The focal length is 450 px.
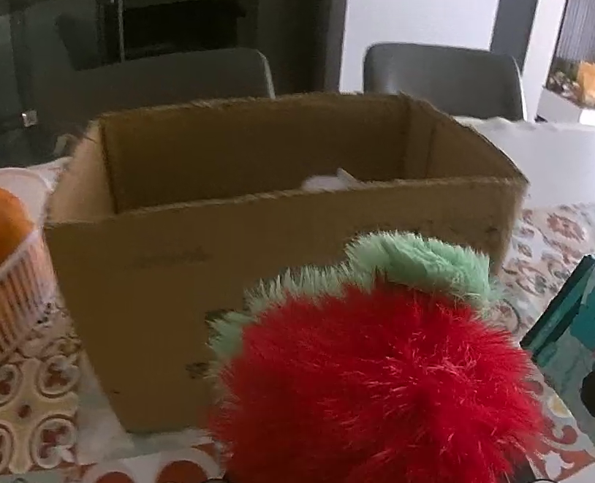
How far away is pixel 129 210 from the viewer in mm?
318

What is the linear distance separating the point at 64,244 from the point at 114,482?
5.94 inches

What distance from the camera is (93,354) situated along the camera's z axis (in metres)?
0.20

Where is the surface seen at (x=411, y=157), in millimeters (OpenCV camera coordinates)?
(84, -65, 330)

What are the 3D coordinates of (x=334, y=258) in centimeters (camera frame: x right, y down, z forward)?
(1.6, 0.8, 20.1)

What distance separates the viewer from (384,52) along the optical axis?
2.420 ft

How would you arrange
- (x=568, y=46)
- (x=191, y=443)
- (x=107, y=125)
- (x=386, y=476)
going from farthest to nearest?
(x=568, y=46)
(x=107, y=125)
(x=191, y=443)
(x=386, y=476)

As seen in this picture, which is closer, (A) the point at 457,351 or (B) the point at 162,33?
(A) the point at 457,351

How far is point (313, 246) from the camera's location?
0.20 metres

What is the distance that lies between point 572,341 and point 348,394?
10.4cm

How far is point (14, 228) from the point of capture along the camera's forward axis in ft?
0.94

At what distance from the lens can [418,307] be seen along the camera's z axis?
0.09m

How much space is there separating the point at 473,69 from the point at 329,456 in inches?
34.83

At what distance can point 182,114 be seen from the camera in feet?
0.95

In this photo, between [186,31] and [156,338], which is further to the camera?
[186,31]

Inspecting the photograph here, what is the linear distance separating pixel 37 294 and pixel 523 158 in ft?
2.10

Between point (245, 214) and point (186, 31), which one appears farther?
point (186, 31)

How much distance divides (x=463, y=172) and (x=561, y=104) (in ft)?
8.83

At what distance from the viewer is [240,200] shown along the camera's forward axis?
17.7cm

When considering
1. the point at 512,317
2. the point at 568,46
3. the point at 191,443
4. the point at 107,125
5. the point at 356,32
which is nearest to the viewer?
the point at 191,443

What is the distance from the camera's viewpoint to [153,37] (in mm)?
2832

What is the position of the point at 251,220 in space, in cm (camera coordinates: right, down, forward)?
(-1.9, -0.9, 18.2)

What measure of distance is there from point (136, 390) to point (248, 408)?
173mm
